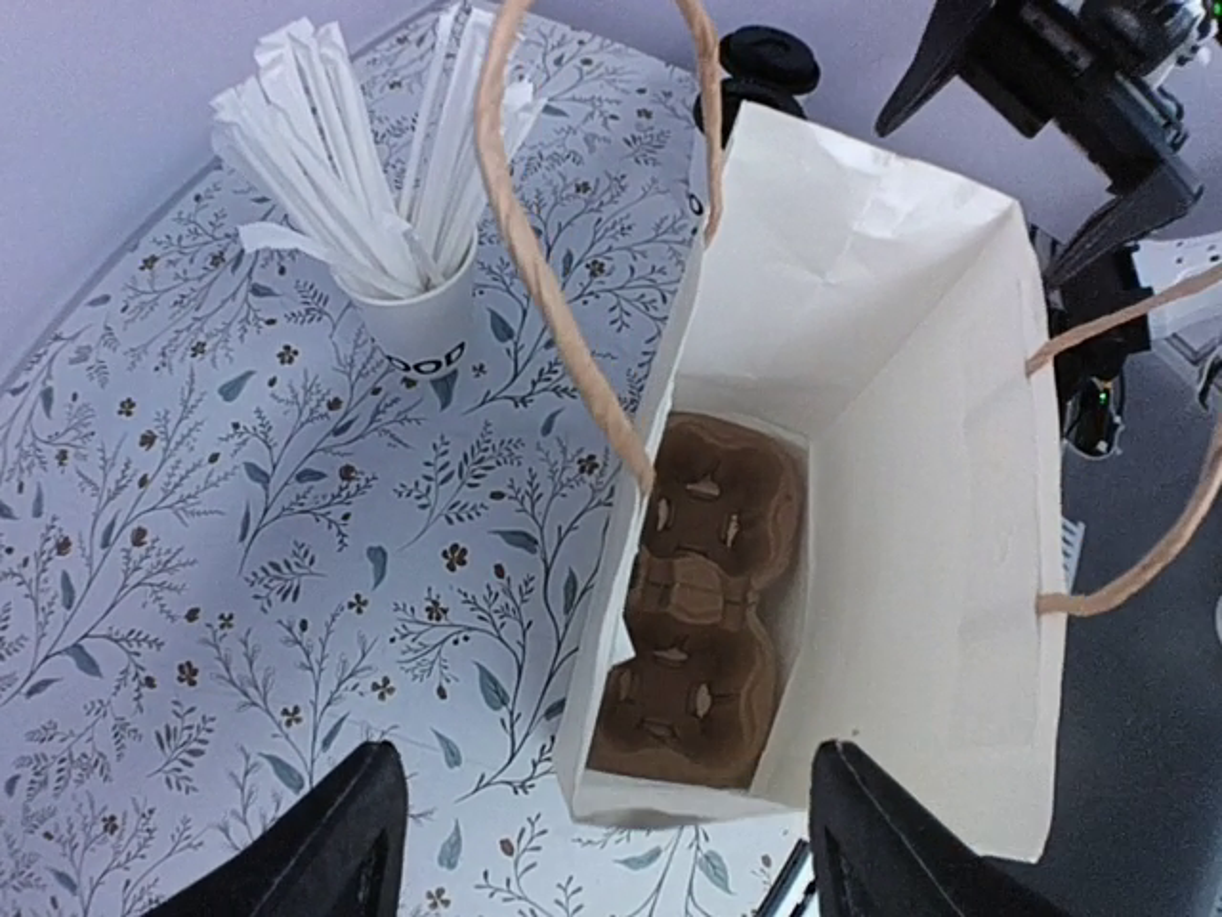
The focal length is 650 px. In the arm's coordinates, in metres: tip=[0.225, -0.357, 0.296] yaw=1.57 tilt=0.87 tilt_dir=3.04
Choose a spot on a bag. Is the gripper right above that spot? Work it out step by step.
Bag: pixel (860, 319)
Where the gripper would land: (559, 745)
Error right in the image: about 0.124 m
Error up in the image: about 0.170 m
Image right, in the arm's axes = (cos(yaw), sin(yaw)) = (cos(1.57), sin(1.57)) = (0.001, 1.000)
Image up, in the arm's axes = (-sin(yaw), cos(yaw)) = (-1.000, 0.001)
Move = error right * image right + error up * image up = 0.124 * (0.001, 1.000) + 0.170 * (-1.000, 0.001) = (-0.170, 0.124) m
New position = tip + move = (0.225, -0.357) + (-0.170, 0.124) = (0.055, -0.233) m
Length of the move = sqrt((-0.170)^2 + 0.124^2) = 0.210 m
Lined up (within 0.02 m)? 0.210 >= 0.02, so no
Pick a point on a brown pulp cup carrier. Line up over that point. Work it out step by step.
Brown pulp cup carrier: pixel (690, 707)
Where the gripper would land: (559, 745)
Error right in the image: about 0.078 m
Error up in the image: about 0.019 m
Image right, in the arm's axes = (cos(yaw), sin(yaw)) = (cos(1.57), sin(1.57)) = (0.001, 1.000)
Image up, in the arm's axes = (-sin(yaw), cos(yaw)) = (-1.000, 0.001)
Move = error right * image right + error up * image up = 0.078 * (0.001, 1.000) + 0.019 * (-1.000, 0.001) = (-0.019, 0.078) m
New position = tip + move = (0.225, -0.357) + (-0.019, 0.078) = (0.206, -0.279) m
Length of the move = sqrt((-0.019)^2 + 0.078^2) = 0.080 m
Lined up to begin with (within 0.02 m)? 0.080 >= 0.02, so no
